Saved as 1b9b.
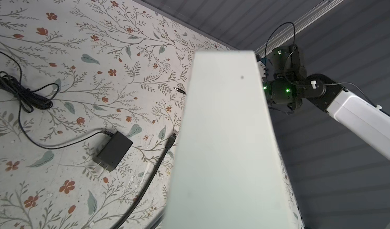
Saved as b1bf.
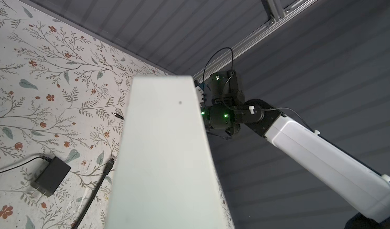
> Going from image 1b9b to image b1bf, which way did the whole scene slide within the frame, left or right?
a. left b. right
a
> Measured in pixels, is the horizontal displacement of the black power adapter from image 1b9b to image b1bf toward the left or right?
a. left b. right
a
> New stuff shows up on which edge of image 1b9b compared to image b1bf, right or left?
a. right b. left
b
